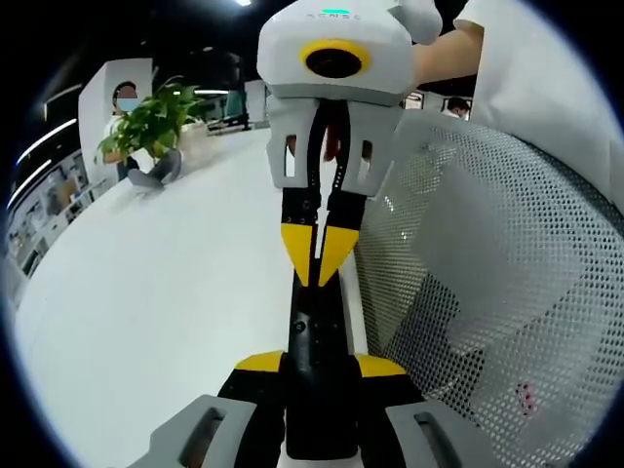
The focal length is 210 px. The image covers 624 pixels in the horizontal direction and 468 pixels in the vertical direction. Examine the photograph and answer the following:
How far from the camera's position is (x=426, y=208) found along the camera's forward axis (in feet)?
0.56

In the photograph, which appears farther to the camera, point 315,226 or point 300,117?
point 315,226

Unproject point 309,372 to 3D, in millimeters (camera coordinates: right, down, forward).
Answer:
(-7, 65, 96)

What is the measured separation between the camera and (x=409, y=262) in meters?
0.17

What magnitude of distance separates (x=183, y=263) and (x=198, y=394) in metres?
0.15

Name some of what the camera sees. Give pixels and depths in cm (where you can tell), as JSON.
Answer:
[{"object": "potted plant", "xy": [151, 122]}, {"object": "mesh basket", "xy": [487, 292]}, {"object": "table", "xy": [146, 322]}, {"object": "remote control", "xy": [314, 336], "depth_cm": 11.1}]

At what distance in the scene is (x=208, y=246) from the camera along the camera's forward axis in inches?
8.50

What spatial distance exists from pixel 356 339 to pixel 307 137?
0.13 metres

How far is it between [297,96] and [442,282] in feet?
0.53

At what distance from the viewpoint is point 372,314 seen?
0.575ft

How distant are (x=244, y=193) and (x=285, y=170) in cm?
24.8

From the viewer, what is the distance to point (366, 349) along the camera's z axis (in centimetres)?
12.9

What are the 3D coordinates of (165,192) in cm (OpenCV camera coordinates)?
(-38.1, -14.2, 37.4)

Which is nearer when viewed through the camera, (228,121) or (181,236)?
(181,236)

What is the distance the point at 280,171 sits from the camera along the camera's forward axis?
4.38 inches

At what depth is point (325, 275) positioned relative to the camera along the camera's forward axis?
13.4 cm

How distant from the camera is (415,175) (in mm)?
185

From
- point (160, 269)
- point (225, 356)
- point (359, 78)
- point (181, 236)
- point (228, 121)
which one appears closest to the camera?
point (359, 78)
